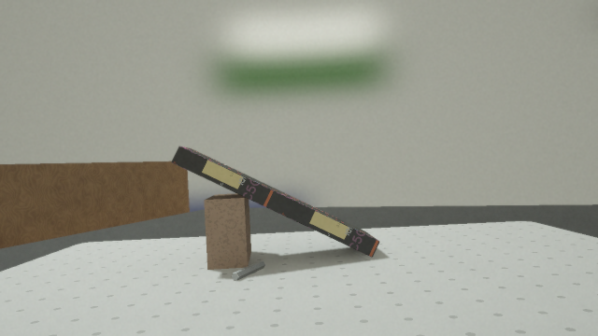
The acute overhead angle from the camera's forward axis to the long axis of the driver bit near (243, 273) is 25°.
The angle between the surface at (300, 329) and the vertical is 90°.
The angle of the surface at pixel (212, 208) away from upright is 0°.
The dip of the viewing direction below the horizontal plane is 0°.
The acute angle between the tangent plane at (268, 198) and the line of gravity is 0°.
